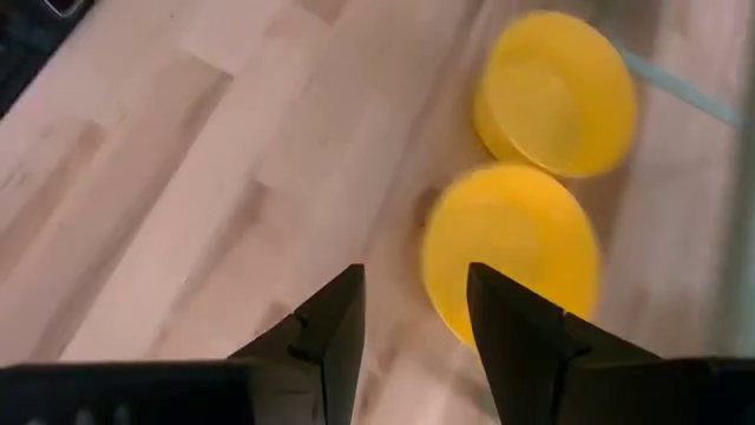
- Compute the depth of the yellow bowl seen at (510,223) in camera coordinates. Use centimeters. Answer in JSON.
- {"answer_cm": 27.4}
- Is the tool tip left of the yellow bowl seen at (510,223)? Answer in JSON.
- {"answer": true}
